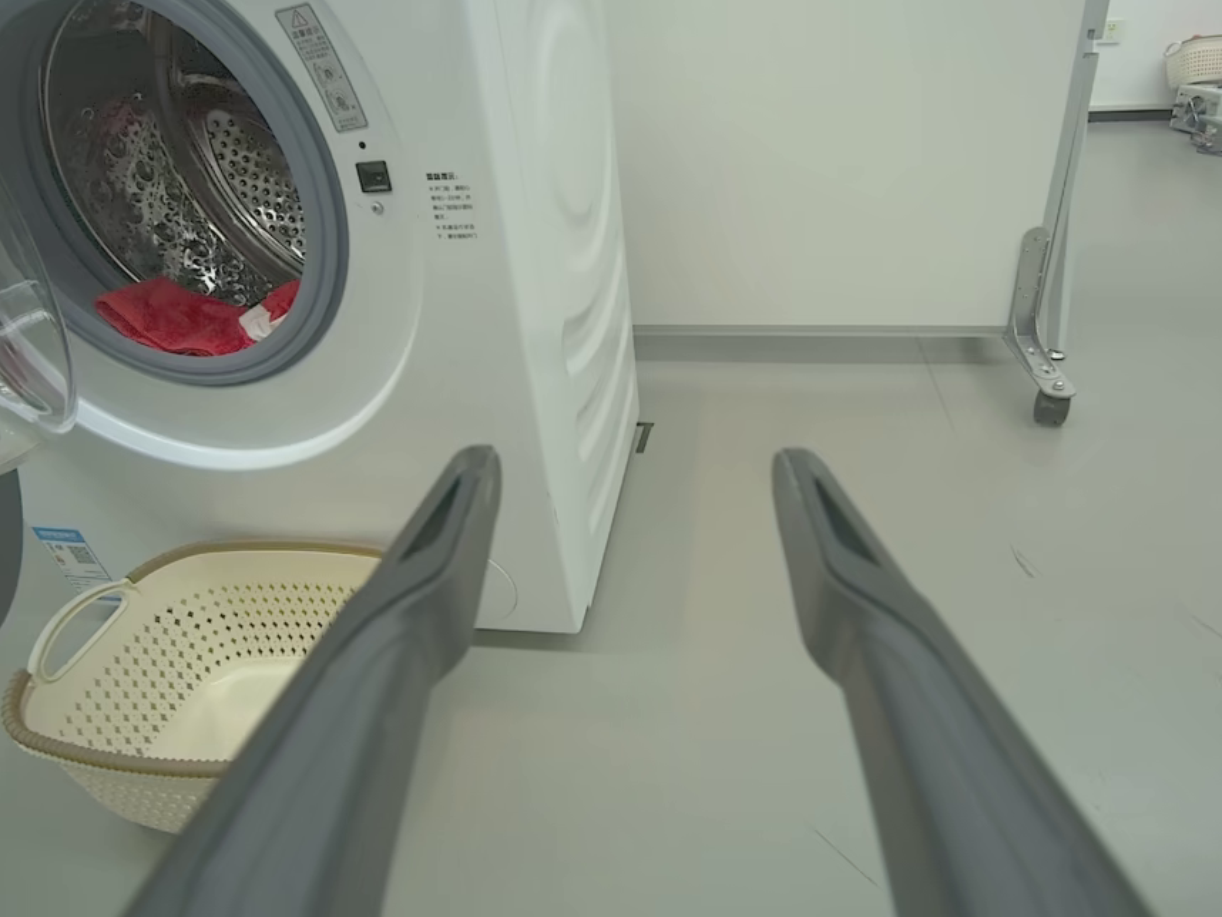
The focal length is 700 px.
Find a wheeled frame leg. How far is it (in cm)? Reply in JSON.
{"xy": [1037, 356], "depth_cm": 100.7}
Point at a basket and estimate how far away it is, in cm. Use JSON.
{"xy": [1201, 57], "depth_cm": 215.4}
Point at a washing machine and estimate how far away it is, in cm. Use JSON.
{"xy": [271, 81], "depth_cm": 44.8}
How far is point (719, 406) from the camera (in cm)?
107.8
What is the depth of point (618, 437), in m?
0.880
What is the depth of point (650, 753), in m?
0.599
